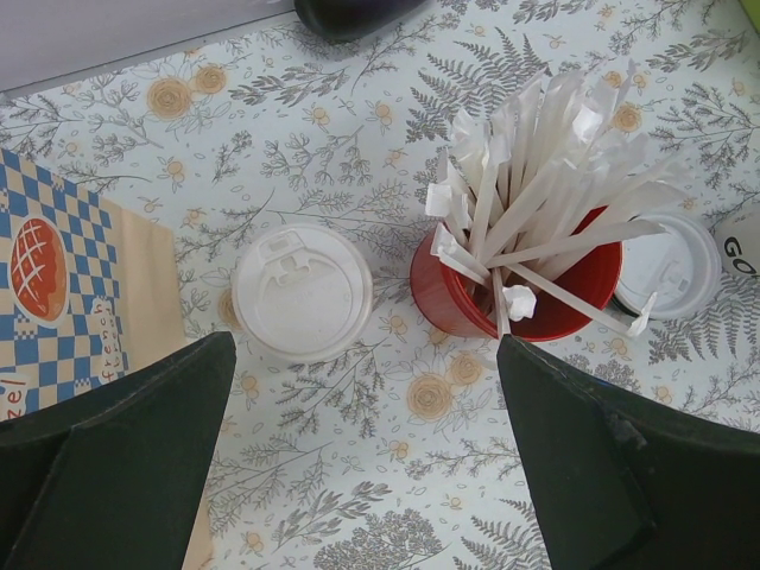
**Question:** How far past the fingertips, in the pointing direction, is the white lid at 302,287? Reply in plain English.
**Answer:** The approach-axis offset between the TCP and the white lid at 302,287 is 4.0 inches.

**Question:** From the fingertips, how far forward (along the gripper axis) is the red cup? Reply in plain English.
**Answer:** Along the gripper's pointing direction, the red cup lies ahead of the fingertips by 3.4 inches.

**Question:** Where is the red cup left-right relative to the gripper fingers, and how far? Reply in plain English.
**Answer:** The lateral move that lines the hand up with the red cup is 2.2 inches to the right.

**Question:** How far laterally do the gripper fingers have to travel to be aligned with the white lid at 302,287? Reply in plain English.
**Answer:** The lateral move that lines the hand up with the white lid at 302,287 is 1.6 inches to the left.

